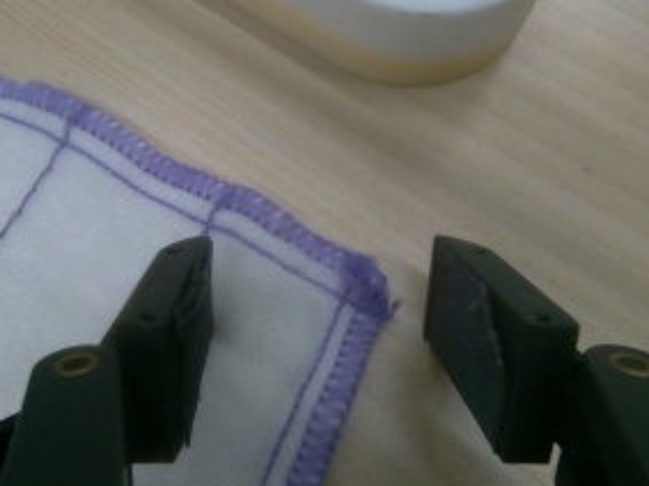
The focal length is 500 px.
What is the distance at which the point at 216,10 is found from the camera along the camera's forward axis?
14.1 centimetres

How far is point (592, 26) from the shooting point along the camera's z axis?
0.466 ft

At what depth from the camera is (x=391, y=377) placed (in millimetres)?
109

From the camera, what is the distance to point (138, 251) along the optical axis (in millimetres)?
116

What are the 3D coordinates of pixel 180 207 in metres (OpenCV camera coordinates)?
(-0.036, -0.009, 0.120)

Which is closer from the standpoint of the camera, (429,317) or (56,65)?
(429,317)

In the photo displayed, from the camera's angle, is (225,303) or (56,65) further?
(56,65)

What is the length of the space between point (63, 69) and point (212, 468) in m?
0.11

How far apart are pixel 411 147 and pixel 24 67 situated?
0.11 metres

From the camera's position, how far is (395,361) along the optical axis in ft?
0.36

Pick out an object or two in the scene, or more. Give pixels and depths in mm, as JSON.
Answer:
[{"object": "cloth", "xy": [19, 230], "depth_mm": 117}]

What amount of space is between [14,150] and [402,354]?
0.11 meters

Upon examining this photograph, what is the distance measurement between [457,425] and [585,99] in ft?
0.29

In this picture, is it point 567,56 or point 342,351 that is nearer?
point 342,351

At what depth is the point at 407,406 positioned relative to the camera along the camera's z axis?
10.8 cm

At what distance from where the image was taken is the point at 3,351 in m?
0.11

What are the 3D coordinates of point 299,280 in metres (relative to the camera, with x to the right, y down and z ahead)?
(-0.006, 0.009, 0.116)

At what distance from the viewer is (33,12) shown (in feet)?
0.46
